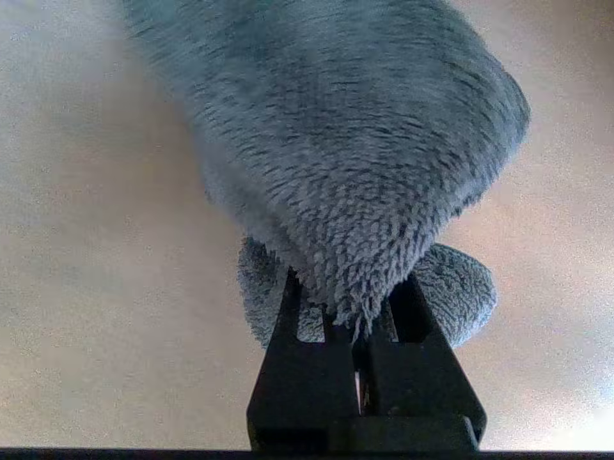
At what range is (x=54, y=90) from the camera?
7.01 inches

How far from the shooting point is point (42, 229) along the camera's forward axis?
195 millimetres

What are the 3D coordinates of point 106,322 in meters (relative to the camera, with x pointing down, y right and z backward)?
(0.047, -0.102, -0.209)

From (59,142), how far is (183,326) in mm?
105

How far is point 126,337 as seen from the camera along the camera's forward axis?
0.700 ft

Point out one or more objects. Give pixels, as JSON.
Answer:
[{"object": "cloth", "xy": [345, 160]}]

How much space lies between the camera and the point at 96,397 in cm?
21.9

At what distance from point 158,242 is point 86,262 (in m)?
0.036

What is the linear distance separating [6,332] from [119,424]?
0.250 feet

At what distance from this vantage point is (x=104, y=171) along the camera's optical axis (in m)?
0.189

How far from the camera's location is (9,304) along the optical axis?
20.1 cm

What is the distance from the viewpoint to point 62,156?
0.185m

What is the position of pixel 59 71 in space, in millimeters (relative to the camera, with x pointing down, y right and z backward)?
(-68, -105, -176)

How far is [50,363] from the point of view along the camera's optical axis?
0.210m

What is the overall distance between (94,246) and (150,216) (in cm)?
3.1
